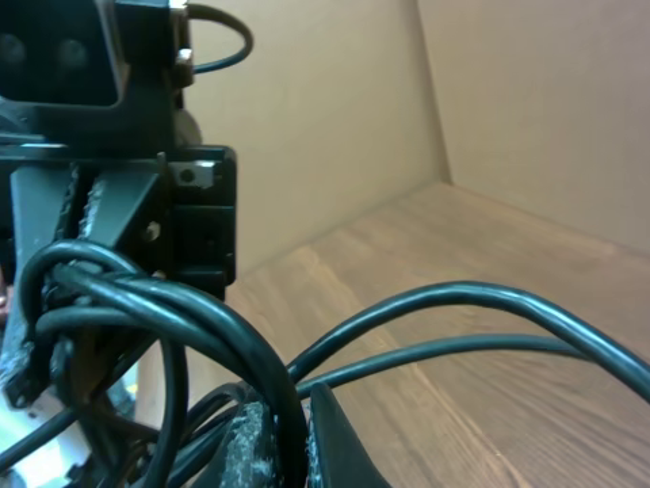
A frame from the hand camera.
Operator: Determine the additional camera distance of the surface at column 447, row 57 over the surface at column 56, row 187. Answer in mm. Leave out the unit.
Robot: 759
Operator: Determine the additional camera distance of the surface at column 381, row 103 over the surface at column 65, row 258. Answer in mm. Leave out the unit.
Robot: 898
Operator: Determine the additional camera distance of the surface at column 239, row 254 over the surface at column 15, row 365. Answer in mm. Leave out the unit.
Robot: 913
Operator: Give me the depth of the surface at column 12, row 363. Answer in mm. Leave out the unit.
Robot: 103
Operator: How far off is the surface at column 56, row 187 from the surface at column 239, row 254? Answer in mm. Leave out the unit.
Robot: 883
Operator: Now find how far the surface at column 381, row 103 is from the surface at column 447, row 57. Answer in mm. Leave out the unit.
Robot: 175
